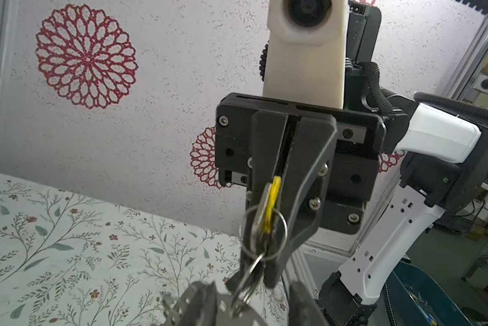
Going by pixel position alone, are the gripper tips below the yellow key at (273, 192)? yes
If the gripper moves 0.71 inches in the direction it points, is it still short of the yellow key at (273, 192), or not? yes
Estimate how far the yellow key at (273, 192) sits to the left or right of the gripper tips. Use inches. 0.4 inches to the right
